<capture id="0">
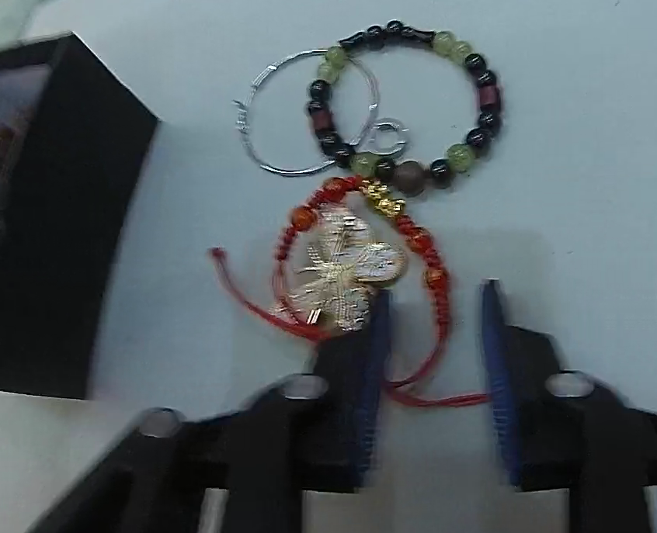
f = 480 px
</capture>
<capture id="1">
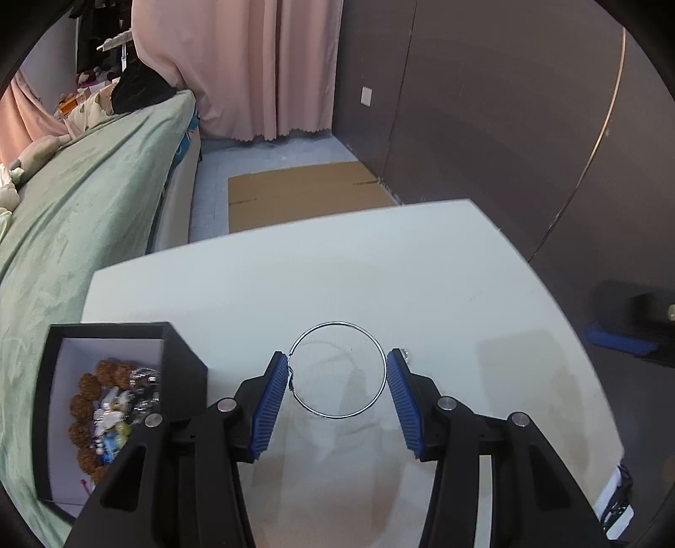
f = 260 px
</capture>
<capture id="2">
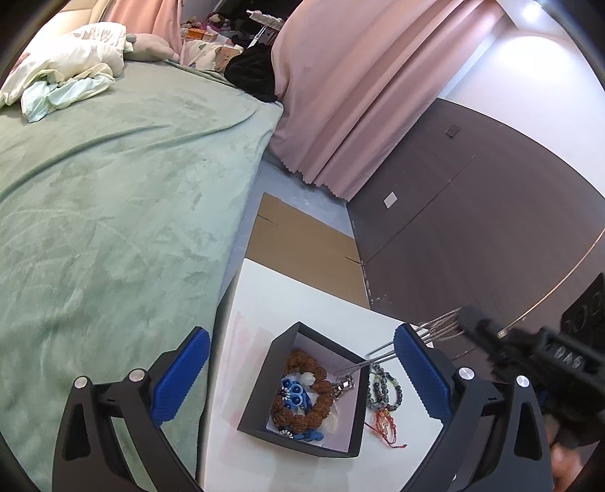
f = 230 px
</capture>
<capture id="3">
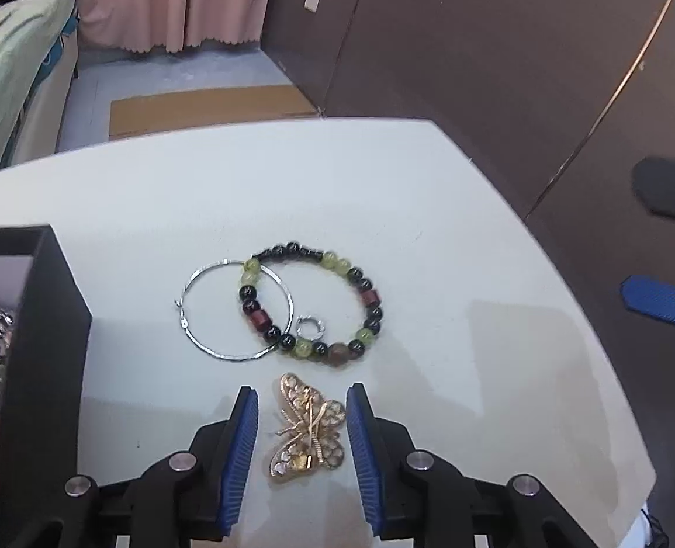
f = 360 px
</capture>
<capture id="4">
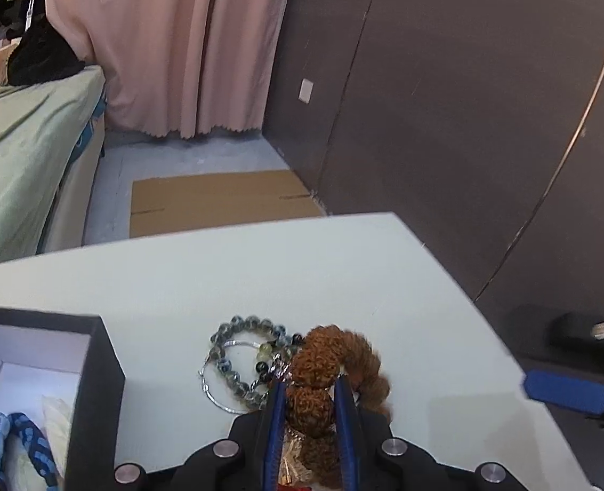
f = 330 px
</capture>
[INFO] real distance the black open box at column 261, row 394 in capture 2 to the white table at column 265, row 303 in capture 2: 13.0 centimetres
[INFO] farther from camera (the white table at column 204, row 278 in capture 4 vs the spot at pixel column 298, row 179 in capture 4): the spot at pixel column 298, row 179 in capture 4
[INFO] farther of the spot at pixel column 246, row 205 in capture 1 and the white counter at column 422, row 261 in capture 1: the spot at pixel column 246, row 205 in capture 1
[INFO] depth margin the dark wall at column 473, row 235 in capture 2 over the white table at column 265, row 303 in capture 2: 47.6 centimetres
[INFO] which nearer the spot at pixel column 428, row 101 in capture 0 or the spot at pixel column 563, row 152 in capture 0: the spot at pixel column 563, row 152 in capture 0
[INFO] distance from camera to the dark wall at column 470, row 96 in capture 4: 60.2 centimetres
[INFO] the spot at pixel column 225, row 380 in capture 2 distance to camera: 20.5 centimetres
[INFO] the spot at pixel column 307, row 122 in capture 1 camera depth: 132.3 centimetres
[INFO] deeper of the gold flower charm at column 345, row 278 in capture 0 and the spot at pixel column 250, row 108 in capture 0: the spot at pixel column 250, row 108 in capture 0
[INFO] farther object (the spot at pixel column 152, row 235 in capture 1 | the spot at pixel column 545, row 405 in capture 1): the spot at pixel column 152, row 235 in capture 1
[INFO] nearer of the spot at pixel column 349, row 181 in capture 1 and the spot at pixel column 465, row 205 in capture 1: the spot at pixel column 465, row 205 in capture 1
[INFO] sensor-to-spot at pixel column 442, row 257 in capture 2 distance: 89.0 centimetres
